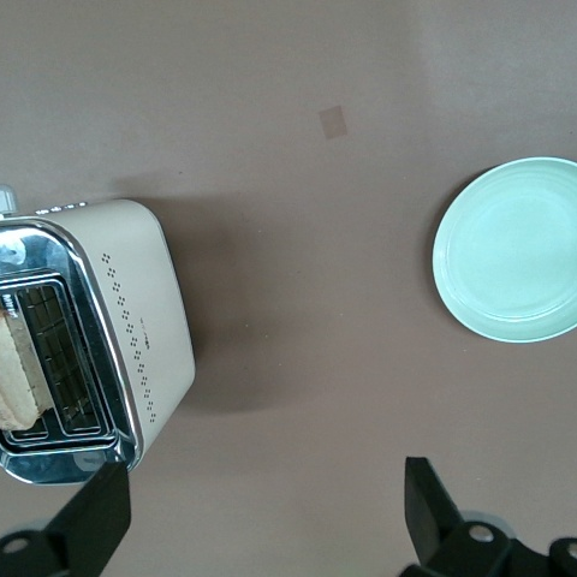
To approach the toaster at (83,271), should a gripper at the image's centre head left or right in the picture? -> Left
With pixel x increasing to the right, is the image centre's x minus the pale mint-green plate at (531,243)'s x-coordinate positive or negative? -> Negative
